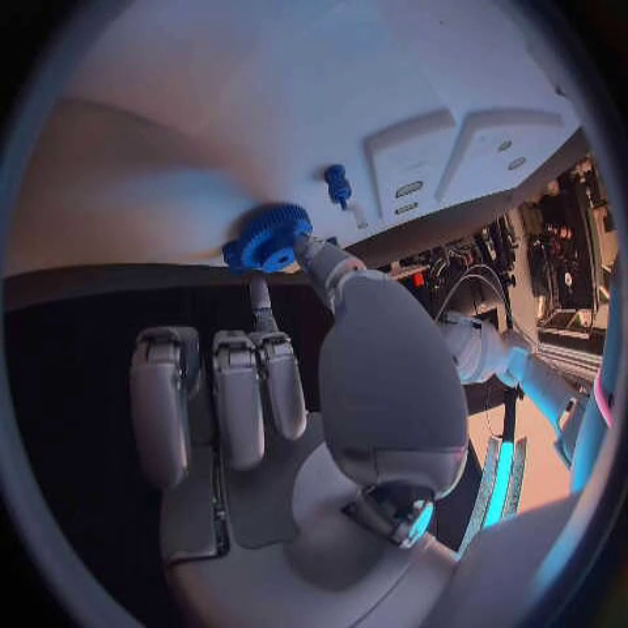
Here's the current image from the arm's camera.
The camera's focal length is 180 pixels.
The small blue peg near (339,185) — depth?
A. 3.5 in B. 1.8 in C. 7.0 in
A
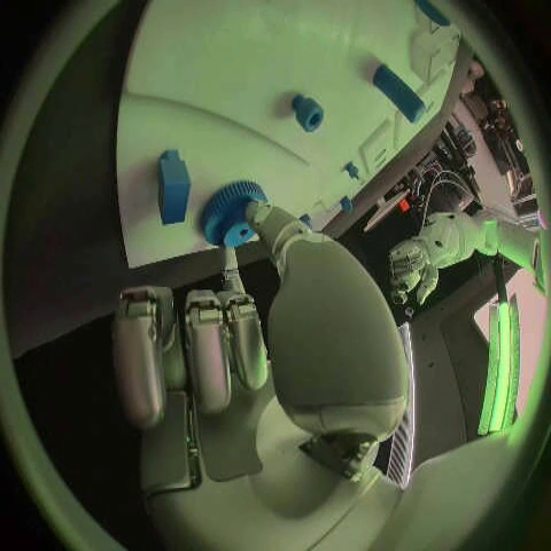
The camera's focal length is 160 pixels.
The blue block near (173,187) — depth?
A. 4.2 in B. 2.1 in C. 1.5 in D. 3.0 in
B
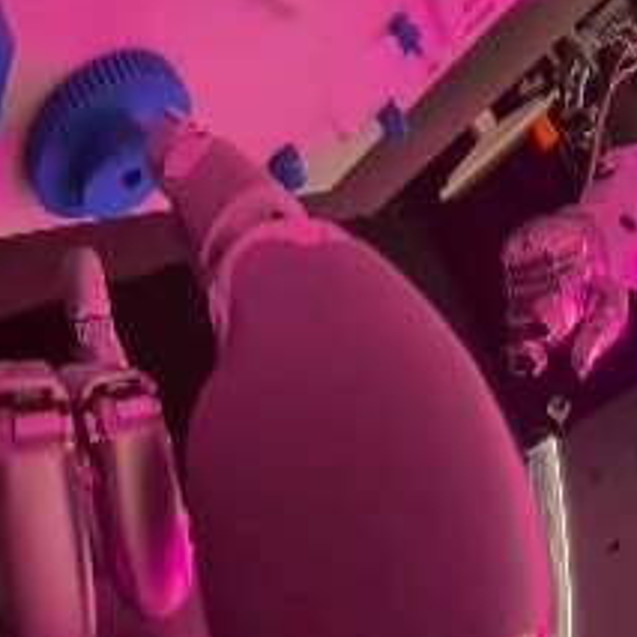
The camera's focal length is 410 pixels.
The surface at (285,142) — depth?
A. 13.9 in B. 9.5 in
B
